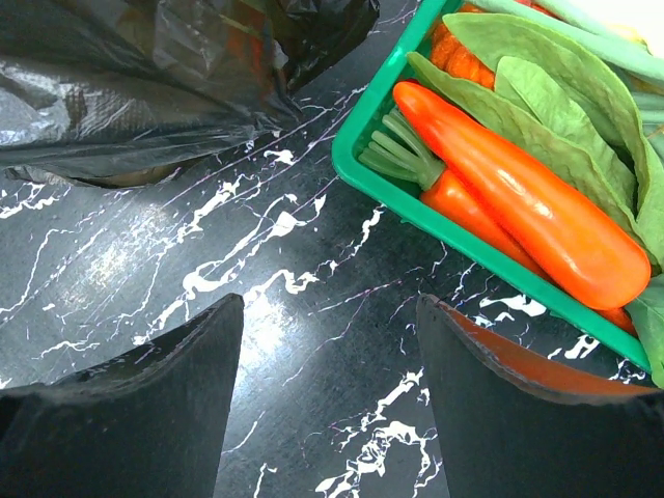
How far back from the lens is the spot at pixel (204,402)? Use a full sentence. The spot at pixel (204,402) has a depth from the camera of 10.3 centimeters.
What's the camera depth reading for the spot at pixel (126,223)? Use a full sentence. The spot at pixel (126,223) appears at a camera distance of 29.0 centimeters.
Guess how far the spot at pixel (322,167) is from the lens. Use a full sentence. The spot at pixel (322,167) is at a depth of 29.1 centimeters.
From the camera, how far is the spot at pixel (264,251)? Use a full sentence. The z-distance from the camera to the spot at pixel (264,251) is 29.2 centimeters.
What's the depth to the spot at pixel (291,432)? Use a full sentence. The spot at pixel (291,432) appears at a camera distance of 29.4 centimeters.
From this vantage point, how far off is the spot at pixel (213,316)? Use a full sentence. The spot at pixel (213,316) appears at a camera distance of 11.7 centimeters.
What's the distance to the spot at pixel (490,184) from the camera position? Use a full sentence. The distance from the camera to the spot at pixel (490,184) is 22.3 centimeters.
